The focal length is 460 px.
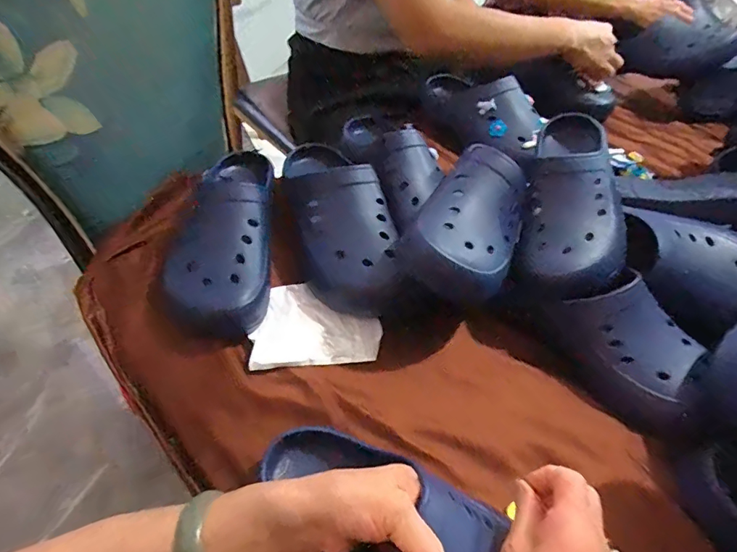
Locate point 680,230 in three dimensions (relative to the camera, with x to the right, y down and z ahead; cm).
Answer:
(35.4, -5.2, 52.0)

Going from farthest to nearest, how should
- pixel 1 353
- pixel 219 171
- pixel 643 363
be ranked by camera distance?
pixel 1 353, pixel 219 171, pixel 643 363

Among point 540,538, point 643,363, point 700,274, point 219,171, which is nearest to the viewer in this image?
point 540,538

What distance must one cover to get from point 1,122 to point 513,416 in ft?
2.026

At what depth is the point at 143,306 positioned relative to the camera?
19.13 inches

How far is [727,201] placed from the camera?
540 millimetres

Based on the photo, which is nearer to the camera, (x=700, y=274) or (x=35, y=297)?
(x=700, y=274)

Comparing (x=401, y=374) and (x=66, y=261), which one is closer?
(x=401, y=374)

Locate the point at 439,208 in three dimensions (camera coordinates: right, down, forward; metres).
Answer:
(0.072, -0.068, 0.460)

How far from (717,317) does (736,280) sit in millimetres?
45

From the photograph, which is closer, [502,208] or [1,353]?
[502,208]

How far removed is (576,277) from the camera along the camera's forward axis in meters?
0.470

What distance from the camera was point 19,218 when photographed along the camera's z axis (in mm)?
1331

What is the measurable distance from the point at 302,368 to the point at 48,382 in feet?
3.139

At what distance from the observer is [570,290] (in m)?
0.470

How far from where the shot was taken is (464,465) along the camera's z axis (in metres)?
0.432

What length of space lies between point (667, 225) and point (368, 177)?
0.347 meters

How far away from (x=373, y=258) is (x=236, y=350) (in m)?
0.174

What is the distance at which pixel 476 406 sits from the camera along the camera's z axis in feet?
1.535

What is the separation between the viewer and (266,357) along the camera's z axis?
46.6 centimetres

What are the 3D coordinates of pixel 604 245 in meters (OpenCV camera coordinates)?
(0.248, -0.032, 0.481)

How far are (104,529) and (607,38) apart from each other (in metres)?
0.963

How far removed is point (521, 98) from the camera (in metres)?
0.756
